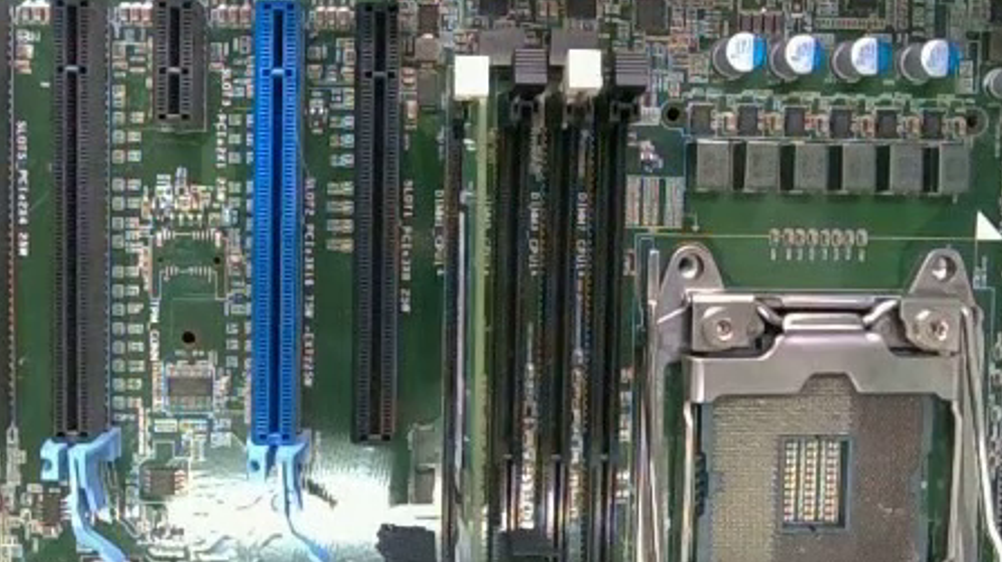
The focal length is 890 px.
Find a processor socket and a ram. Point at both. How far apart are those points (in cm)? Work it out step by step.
Processor socket: at (819, 462), depth ≈ 19.3 cm
Ram: at (480, 350), depth ≈ 19.0 cm
Difference across the image ≈ 7.9 cm
Depth difference = 19.3 - 19.0 = 0.3 cm
Total distance = sqrt(difference across the image^2 + depth difference^2) = sqrt(7.9^2 + 0.3^2) = 7.9 cm
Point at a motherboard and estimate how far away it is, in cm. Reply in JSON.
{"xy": [180, 332], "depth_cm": 19.0}
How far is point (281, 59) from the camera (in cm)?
18.4
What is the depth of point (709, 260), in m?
0.192
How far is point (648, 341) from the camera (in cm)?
19.1
